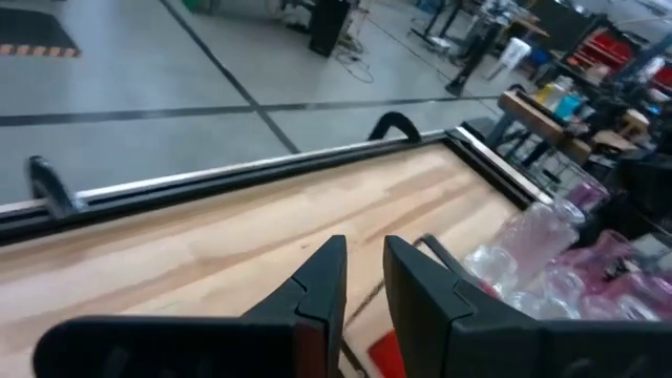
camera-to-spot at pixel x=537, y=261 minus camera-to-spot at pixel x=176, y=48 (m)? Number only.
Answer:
-2.04
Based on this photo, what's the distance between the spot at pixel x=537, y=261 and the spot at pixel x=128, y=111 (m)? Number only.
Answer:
1.96
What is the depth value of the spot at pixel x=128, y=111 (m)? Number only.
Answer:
1.74
